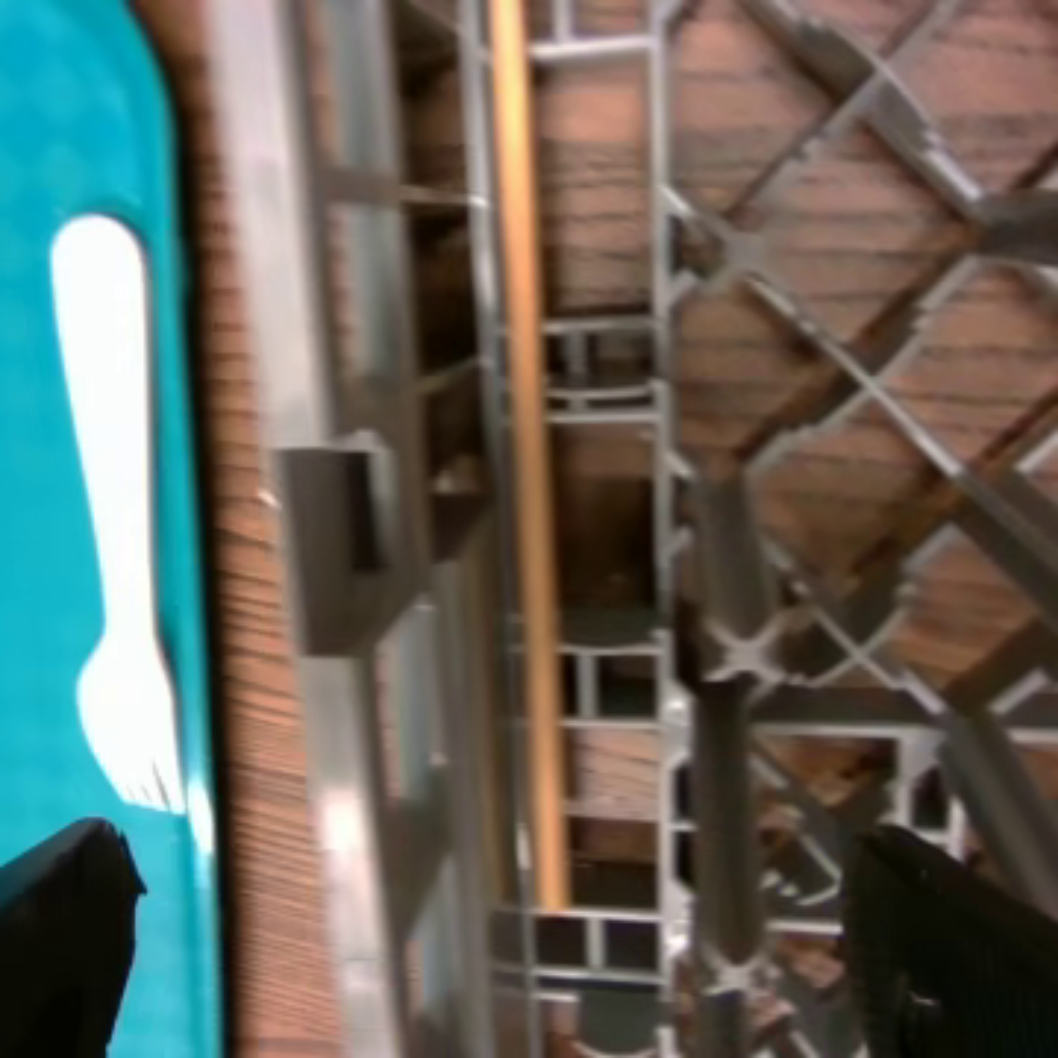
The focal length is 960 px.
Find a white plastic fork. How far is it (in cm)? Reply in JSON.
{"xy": [98, 263], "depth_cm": 21.8}
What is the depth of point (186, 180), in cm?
21.7
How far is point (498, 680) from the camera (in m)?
0.206
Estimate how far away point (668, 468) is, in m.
0.199
